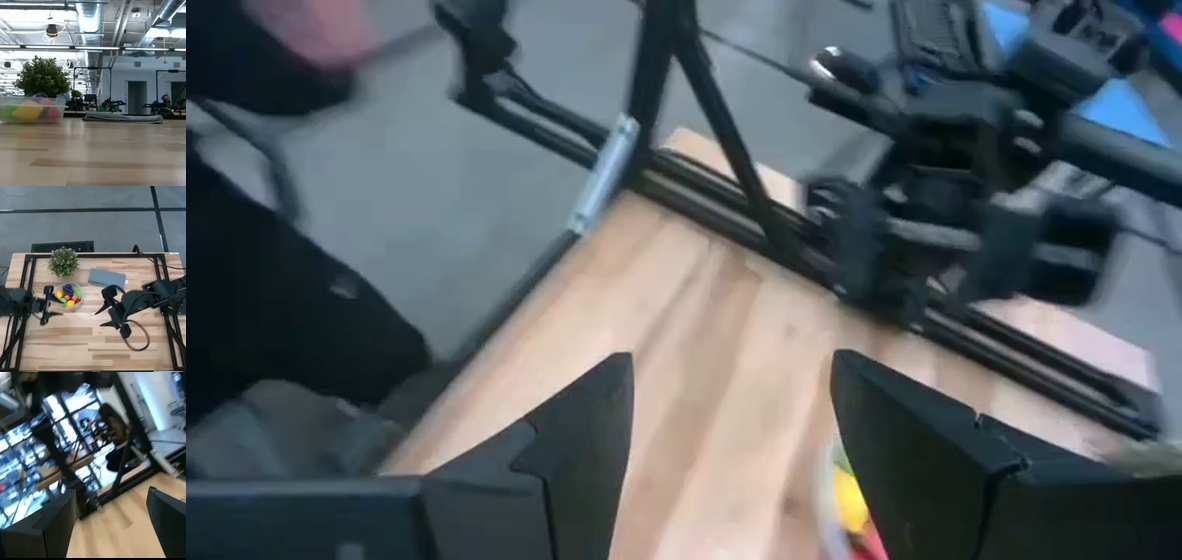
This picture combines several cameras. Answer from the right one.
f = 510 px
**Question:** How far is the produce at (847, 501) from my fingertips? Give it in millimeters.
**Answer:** Roughly 400 millimeters

